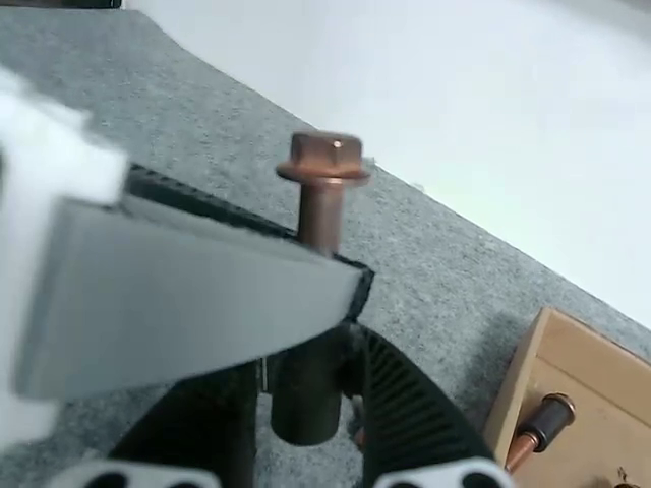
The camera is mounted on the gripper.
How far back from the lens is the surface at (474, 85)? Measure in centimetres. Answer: approximately 43.6 cm
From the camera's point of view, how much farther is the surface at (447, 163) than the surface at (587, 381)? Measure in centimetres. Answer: approximately 15.4 cm
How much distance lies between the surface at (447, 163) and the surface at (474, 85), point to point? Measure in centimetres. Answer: approximately 7.9 cm
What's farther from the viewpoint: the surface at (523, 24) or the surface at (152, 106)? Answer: the surface at (152, 106)
